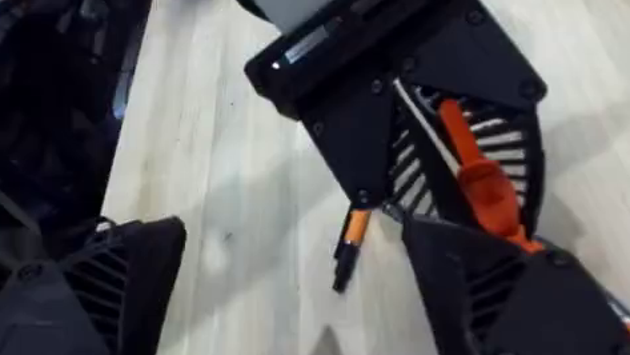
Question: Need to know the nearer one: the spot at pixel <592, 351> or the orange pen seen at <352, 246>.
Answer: It looks like the spot at pixel <592, 351> is nearer.

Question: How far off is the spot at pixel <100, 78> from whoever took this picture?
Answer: The depth is 180.6 centimeters.

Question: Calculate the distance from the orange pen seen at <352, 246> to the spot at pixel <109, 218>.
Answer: Straight line: 25.4 centimeters.

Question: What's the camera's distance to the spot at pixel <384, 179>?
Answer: 19.4 centimeters or so.

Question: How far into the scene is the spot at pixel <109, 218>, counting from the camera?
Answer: Around 45.3 centimeters.

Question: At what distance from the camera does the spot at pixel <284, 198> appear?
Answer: It's roughly 38.5 centimeters from the lens.

